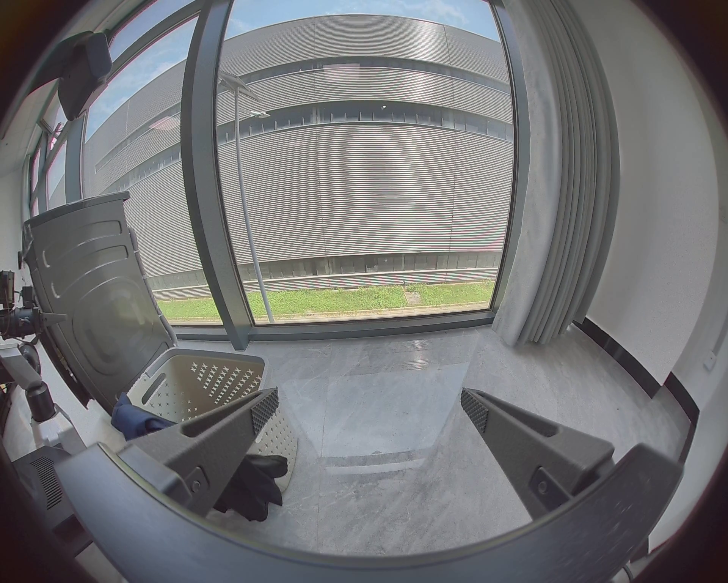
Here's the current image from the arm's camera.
is pixel (445, 179) more distant from the lens than pixel (416, 398)
True or false? true
is pixel (347, 461) more distant from the lens than pixel (211, 252)
True or false? false
is pixel (204, 322) more distant from the lens than pixel (526, 167)
True or false? true
How far is pixel (204, 322) from pixel (260, 332)? Tell me briefly. They're about 43.0 centimetres apart.
I want to know how far pixel (526, 167) is from pixel (211, 252). Tell me briefly. Close to 149.2 centimetres.
